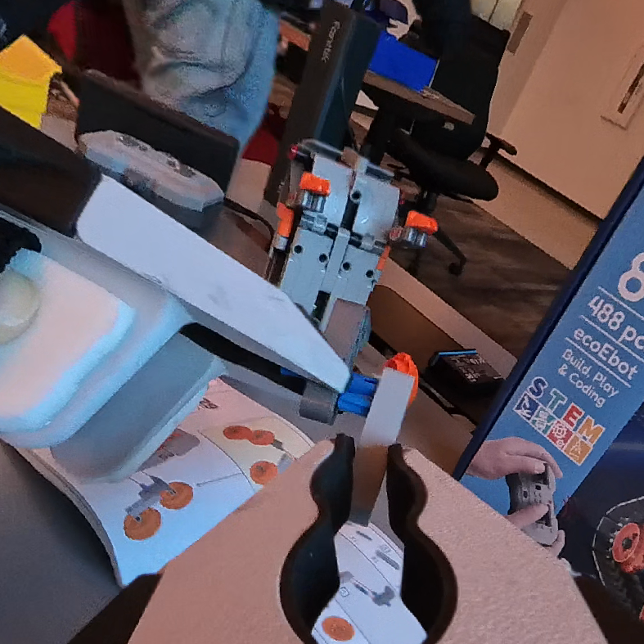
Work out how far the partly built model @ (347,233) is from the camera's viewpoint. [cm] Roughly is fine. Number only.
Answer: 43
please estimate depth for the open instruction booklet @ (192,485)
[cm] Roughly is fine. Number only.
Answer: 28
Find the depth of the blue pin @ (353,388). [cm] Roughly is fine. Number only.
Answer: 16
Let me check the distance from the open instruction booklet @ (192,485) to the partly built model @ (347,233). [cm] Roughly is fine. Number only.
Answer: 20
